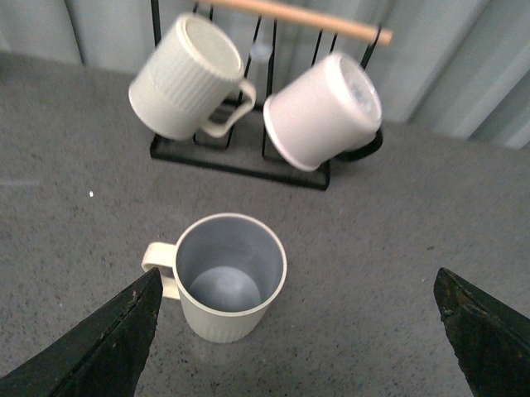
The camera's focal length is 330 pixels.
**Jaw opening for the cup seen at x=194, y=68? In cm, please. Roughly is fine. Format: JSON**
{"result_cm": 11}

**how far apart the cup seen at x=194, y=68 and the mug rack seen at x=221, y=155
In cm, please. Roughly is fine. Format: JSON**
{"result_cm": 15}

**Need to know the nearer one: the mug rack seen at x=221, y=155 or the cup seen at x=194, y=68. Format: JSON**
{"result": "cup"}

